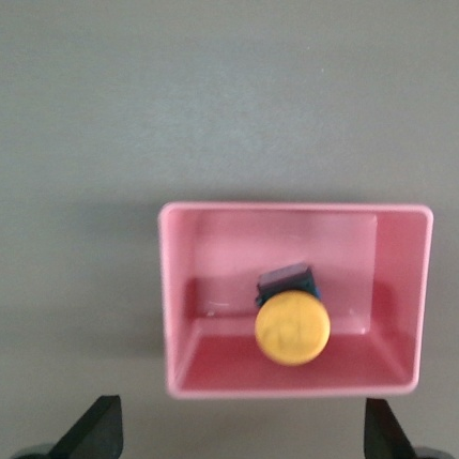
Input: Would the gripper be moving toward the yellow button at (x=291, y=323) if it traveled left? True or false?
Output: False.
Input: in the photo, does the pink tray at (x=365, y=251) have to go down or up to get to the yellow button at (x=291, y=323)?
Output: down
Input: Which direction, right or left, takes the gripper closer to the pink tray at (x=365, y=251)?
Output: right
